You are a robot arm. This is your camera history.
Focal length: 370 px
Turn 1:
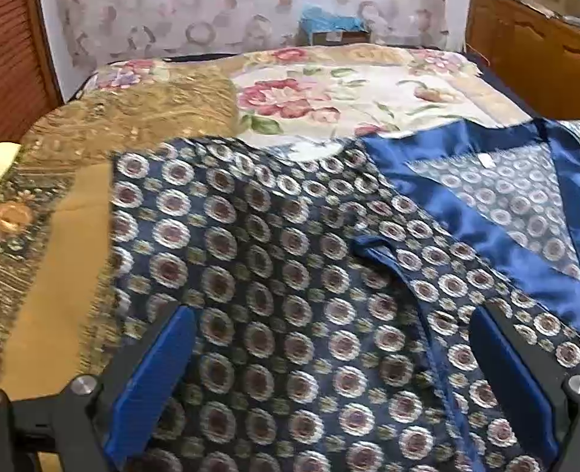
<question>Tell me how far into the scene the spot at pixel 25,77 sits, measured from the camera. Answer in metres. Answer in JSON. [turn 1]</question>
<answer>{"answer_m": 0.794}</answer>
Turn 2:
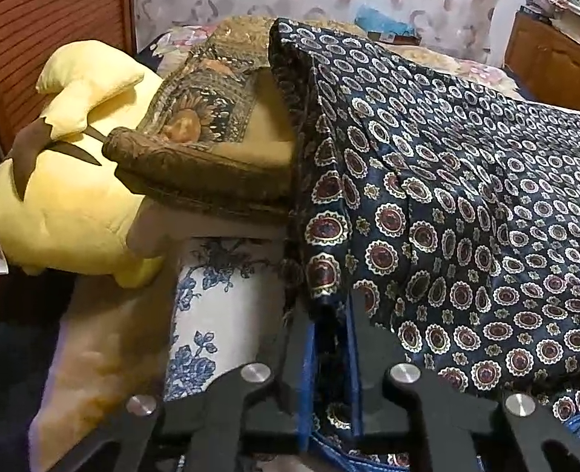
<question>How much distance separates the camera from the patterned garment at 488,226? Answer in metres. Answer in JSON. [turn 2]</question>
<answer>{"answer_m": 0.206}</answer>
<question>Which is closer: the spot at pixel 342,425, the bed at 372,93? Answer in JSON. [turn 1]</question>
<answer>{"answer": "spot at pixel 342,425"}</answer>
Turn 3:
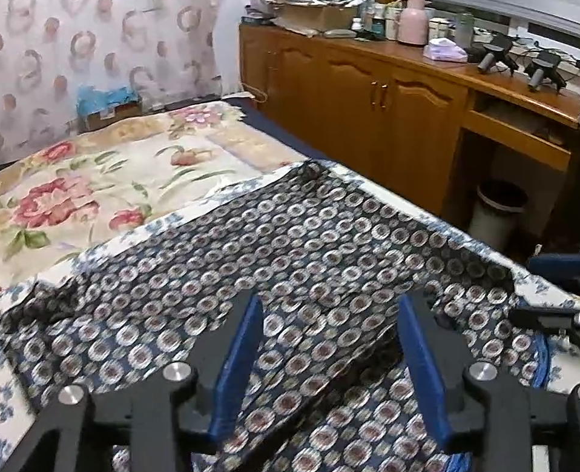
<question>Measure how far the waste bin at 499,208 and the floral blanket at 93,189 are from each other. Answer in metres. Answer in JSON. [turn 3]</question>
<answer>{"answer_m": 1.507}</answer>
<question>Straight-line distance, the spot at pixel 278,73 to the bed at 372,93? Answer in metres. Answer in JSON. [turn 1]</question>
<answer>{"answer_m": 0.321}</answer>
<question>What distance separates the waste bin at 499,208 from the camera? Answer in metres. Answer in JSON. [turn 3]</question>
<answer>{"answer_m": 1.385}</answer>
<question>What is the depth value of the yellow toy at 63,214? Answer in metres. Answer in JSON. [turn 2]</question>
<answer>{"answer_m": 0.358}</answer>
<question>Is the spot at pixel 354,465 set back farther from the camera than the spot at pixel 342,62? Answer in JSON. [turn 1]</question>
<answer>{"answer": false}</answer>
